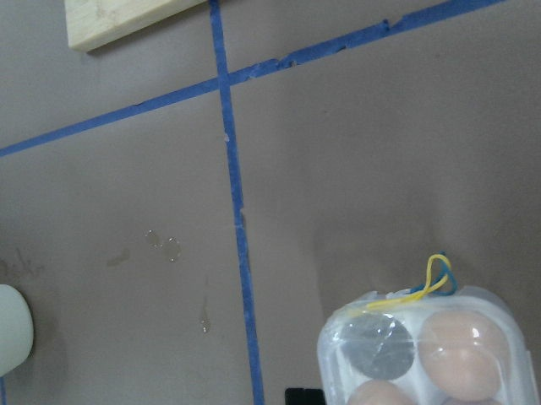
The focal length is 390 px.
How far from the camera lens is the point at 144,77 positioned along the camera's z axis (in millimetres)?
356

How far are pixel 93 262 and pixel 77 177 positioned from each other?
92 millimetres

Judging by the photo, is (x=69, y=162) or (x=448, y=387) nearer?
(x=448, y=387)

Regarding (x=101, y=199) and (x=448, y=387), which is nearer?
(x=448, y=387)

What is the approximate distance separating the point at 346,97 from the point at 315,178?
59mm

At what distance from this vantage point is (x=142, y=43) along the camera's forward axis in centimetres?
35.5

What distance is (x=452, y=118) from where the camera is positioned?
0.232 meters

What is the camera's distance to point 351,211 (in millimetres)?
266

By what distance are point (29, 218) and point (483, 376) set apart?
1.580 ft

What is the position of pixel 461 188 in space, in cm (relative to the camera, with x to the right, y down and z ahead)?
(11.2, -0.8, 23.1)

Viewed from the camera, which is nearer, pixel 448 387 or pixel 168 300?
pixel 448 387

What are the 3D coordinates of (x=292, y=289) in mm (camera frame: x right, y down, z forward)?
(16, 66, 291)

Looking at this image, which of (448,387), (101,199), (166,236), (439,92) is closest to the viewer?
(448,387)

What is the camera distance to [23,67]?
453 millimetres

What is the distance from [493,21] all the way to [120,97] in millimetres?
310

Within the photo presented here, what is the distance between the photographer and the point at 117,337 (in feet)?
1.293

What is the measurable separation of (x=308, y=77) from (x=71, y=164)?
283 millimetres

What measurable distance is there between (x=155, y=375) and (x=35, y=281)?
0.207 meters

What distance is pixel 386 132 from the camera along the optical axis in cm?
25.1

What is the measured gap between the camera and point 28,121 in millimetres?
453

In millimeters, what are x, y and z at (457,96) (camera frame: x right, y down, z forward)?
(109, -62, 230)

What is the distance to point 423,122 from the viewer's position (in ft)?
0.787

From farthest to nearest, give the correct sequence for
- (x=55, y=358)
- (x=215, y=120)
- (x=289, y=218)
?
(x=55, y=358) > (x=215, y=120) > (x=289, y=218)
